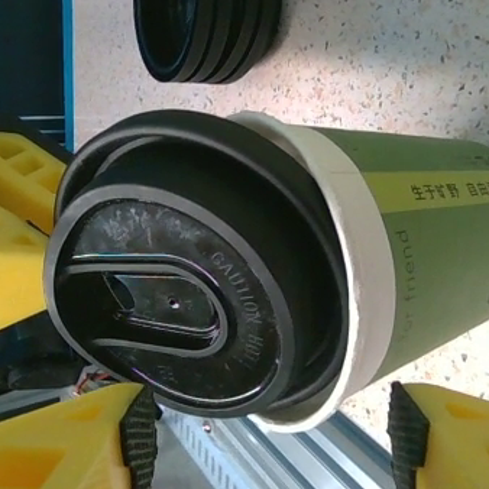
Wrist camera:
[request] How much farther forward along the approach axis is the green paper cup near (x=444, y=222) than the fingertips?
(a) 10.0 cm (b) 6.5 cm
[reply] (b) 6.5 cm
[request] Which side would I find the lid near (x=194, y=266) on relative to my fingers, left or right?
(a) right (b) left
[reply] (b) left
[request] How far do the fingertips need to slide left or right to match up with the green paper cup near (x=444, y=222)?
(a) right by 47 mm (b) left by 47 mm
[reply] (a) right by 47 mm
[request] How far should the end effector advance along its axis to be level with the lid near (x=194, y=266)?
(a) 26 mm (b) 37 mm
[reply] (b) 37 mm
